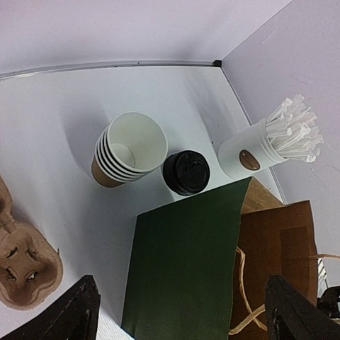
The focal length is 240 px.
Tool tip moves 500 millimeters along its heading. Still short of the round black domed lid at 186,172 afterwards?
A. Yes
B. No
B
